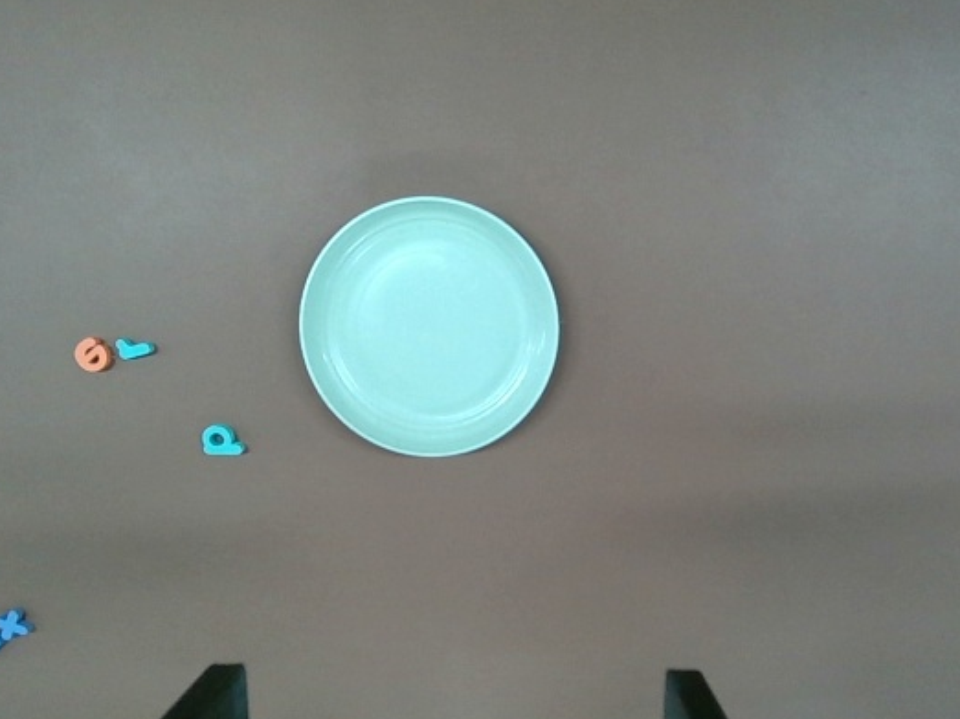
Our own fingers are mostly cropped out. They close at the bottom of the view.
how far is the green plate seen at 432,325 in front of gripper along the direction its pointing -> That'd be 41.2 centimetres.
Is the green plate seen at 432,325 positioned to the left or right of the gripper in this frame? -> Left!
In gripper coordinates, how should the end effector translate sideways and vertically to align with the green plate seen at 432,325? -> The gripper should go 4.6 centimetres left and 9.3 centimetres up.
